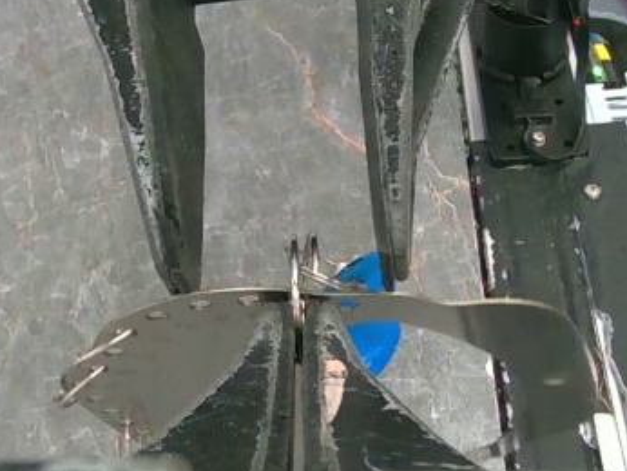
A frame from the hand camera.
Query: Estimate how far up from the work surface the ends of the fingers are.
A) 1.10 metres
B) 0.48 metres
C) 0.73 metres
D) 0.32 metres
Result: D
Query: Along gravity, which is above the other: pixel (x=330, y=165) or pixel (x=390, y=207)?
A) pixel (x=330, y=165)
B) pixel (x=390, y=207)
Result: B
